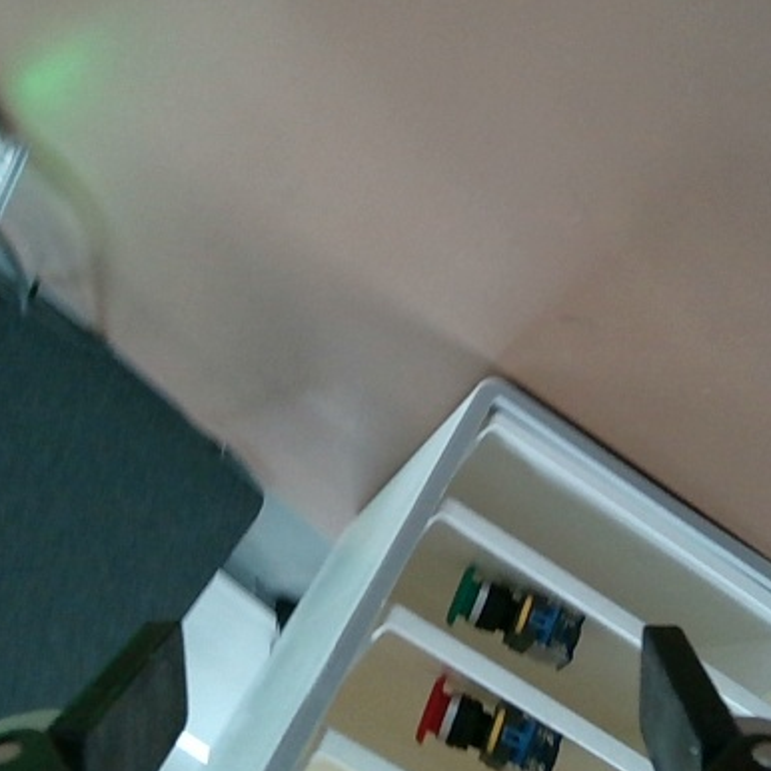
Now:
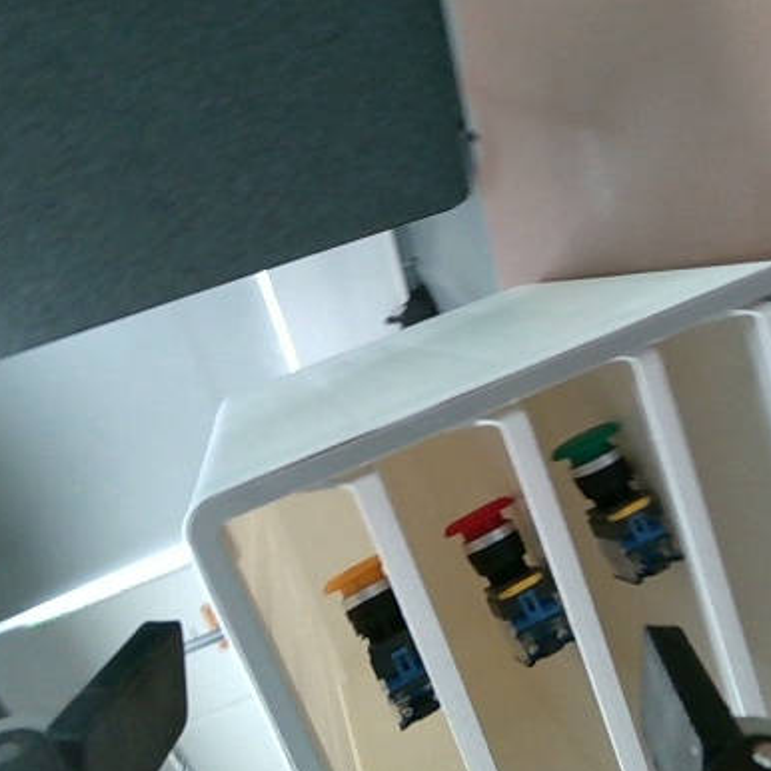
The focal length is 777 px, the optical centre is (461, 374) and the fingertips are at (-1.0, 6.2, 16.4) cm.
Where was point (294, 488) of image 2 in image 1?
out of view
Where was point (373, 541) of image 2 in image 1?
out of view
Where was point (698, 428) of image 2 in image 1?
[522, 524]
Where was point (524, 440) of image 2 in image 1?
[415, 625]
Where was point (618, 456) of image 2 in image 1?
[489, 586]
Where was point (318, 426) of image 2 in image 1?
[261, 740]
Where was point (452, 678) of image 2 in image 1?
out of view
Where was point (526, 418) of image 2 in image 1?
[403, 608]
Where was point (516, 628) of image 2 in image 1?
[518, 763]
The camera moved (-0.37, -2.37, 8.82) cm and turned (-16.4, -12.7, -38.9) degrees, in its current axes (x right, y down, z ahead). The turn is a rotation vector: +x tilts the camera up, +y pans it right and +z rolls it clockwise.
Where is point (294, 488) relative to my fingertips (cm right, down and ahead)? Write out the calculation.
In image 1: out of view, so can't triangulate
Estimated depth ≈ 29.6 cm
Right of the camera = (x - centre x) * depth / focal length = (294 - 461) * 29.6 / 777 = -6.4 cm
Down from the camera = (y - centre y) * depth / focal length = (488 - 374) * 29.6 / 777 = 4.3 cm
Offset = (right, down, depth) - fingertips = (-6.4, 4.3, 29.6) - (-1.0, 6.2, 16.4) = (-5.4, -1.9, 13.2) cm
Would the fingertips close on that exact spot? no
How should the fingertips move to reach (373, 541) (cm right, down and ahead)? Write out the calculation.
In image 1: out of view, so can't triangulate
Estimated depth ≈ 30.9 cm
Right of the camera = (x - centre x) * depth / focal length = (373 - 461) * 30.9 / 777 = -3.5 cm
Down from the camera = (y - centre y) * depth / focal length = (541 - 374) * 30.9 / 777 = 6.6 cm
Offset = (right, down, depth) - fingertips = (-3.5, 6.6, 30.9) - (-1.0, 6.2, 16.4) = (-2.5, 0.4, 14.5) cm
Would the fingertips close on that exact spot? no
